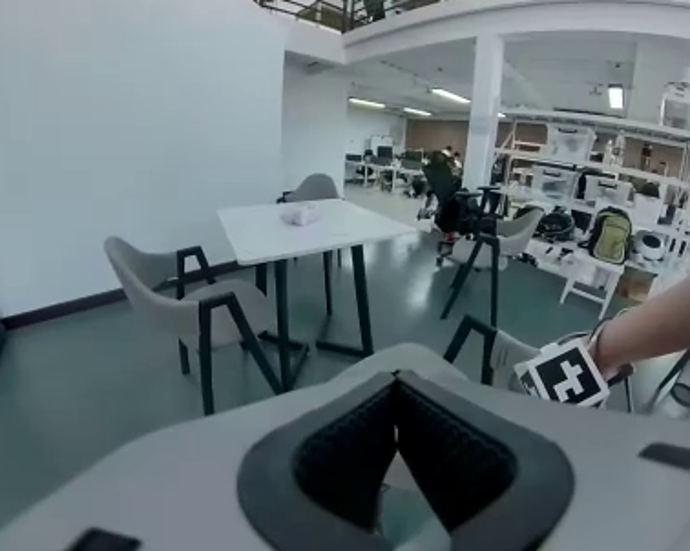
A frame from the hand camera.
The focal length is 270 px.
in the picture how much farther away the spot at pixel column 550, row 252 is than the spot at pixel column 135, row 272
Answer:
1.57 metres.
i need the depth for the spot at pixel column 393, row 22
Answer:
2.61 metres.
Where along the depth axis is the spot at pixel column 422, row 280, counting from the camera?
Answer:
2.28 metres.
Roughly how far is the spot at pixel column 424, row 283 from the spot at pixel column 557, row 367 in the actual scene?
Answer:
2.05 metres.
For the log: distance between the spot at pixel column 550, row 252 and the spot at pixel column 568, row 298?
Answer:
0.81 metres.
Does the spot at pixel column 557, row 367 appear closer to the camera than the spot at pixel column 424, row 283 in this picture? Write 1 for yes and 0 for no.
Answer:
1
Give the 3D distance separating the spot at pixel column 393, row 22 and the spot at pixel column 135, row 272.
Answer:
3.87 metres.
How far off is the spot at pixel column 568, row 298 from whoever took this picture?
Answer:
1.91 metres.
